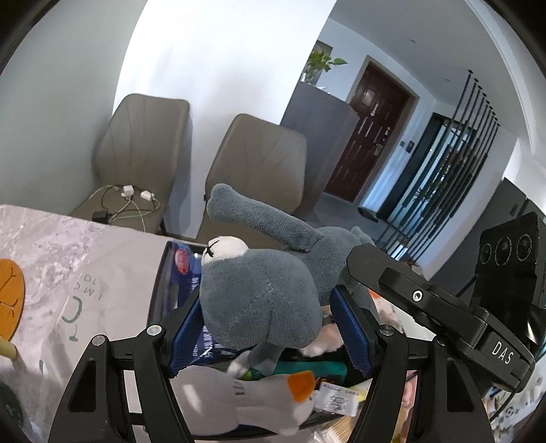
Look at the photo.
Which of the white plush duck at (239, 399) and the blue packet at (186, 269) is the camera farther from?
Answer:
The blue packet
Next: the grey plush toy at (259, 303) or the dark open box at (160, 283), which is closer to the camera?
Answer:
The grey plush toy
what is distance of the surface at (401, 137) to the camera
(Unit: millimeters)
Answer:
2404 mm
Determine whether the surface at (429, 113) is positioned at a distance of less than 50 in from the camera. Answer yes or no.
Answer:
No
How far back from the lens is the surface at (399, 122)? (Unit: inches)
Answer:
92.1 in
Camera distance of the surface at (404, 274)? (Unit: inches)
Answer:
3.3 in
